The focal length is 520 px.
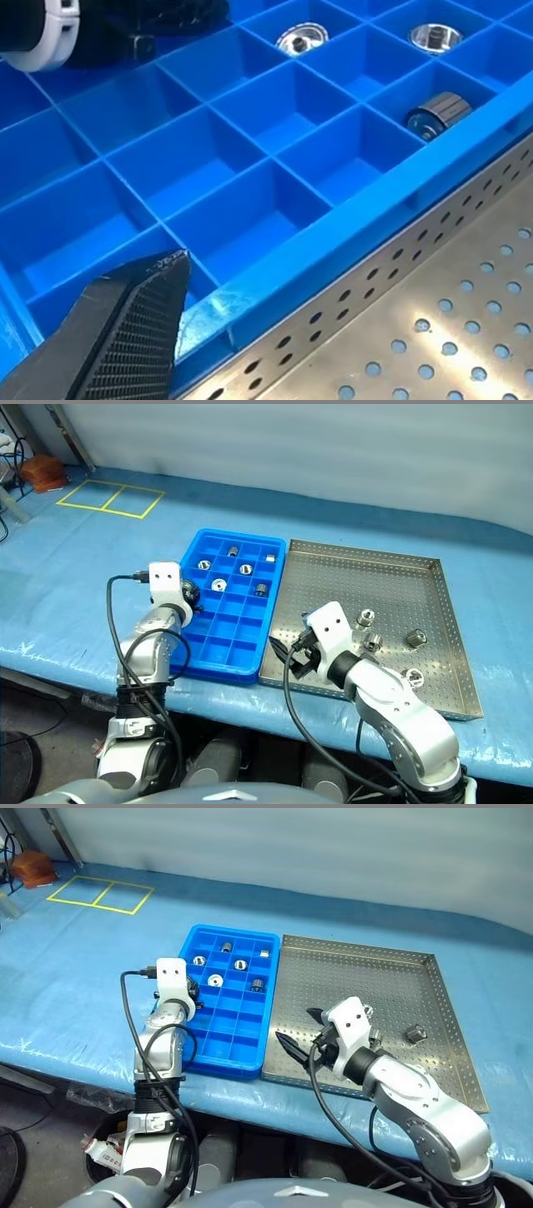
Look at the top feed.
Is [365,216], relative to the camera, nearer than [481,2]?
Yes

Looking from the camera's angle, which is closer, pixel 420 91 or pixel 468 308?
pixel 468 308

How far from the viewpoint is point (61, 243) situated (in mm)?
250

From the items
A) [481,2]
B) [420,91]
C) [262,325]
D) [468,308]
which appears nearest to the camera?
[262,325]

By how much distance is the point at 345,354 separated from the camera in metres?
0.21

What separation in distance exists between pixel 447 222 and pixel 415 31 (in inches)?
5.62

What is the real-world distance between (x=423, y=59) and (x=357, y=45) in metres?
0.04

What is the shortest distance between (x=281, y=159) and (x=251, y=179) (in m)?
0.02

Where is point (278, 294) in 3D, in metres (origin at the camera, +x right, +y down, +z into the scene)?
(0.004, 0.030, 0.169)

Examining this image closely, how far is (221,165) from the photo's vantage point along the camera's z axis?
280mm

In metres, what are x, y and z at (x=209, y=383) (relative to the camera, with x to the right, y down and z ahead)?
(-0.018, 0.059, 0.170)

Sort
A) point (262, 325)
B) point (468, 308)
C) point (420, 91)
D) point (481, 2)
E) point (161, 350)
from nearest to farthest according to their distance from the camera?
point (161, 350)
point (262, 325)
point (468, 308)
point (420, 91)
point (481, 2)

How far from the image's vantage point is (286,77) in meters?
0.29

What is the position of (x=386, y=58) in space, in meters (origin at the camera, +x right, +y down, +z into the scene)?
(0.070, -0.083, 0.304)

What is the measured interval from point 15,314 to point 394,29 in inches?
10.08

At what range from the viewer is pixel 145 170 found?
0.26m

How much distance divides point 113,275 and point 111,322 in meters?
0.01

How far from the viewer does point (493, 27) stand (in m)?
0.29

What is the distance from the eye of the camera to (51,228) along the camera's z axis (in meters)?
0.24

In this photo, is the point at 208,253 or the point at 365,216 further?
the point at 208,253

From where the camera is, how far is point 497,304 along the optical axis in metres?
0.22

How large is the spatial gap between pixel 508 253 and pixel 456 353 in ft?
0.20

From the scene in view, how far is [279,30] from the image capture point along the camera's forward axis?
32.9cm
